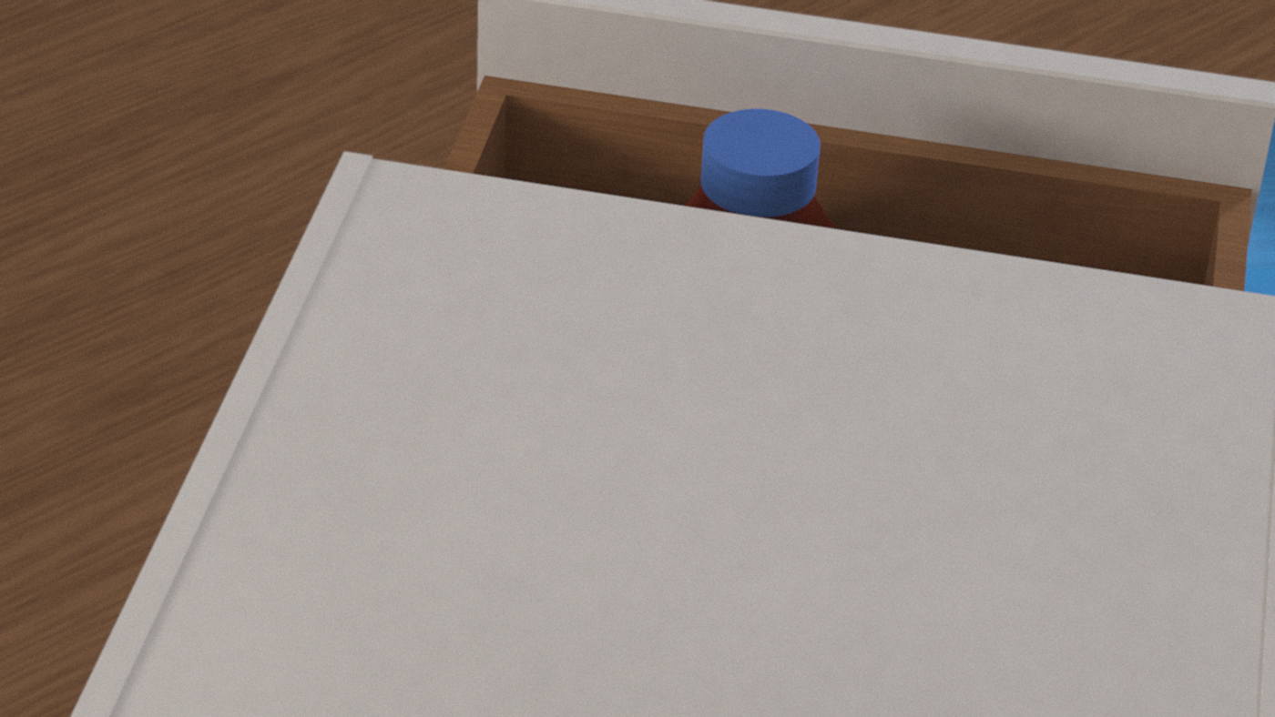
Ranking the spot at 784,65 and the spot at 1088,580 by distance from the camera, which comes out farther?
the spot at 784,65
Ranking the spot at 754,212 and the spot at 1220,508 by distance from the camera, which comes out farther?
the spot at 754,212
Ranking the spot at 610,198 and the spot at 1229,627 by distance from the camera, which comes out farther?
the spot at 610,198
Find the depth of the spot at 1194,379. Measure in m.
0.703 meters
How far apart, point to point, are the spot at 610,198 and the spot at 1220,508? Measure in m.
0.171 meters
